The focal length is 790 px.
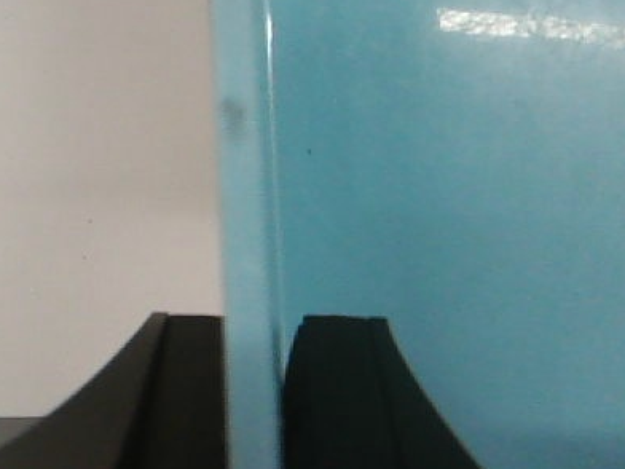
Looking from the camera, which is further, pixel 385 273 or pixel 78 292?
pixel 78 292

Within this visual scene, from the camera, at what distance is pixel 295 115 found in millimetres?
180

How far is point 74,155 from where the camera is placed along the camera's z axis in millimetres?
254

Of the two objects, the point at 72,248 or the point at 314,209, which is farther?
the point at 72,248

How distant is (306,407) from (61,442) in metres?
0.027

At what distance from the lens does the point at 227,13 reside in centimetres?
10.2

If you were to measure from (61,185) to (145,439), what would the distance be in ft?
0.617

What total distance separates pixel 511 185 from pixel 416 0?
4.7 centimetres

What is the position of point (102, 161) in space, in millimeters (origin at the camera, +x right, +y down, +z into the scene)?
(-69, -24, 256)

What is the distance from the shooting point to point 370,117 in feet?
0.587

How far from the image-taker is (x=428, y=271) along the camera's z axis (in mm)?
181

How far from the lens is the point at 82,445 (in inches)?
3.00

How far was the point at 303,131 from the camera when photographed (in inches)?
7.10

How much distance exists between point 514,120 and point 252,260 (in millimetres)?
109

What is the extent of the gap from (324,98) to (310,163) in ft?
0.050

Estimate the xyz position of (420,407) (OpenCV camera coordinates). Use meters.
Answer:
(0.012, 0.020, 0.091)

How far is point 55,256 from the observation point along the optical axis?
0.258 m

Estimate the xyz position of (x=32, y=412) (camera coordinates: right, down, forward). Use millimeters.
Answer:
(-94, 60, 263)

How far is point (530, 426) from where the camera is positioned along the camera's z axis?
18.3 centimetres

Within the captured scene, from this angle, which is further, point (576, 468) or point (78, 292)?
point (78, 292)
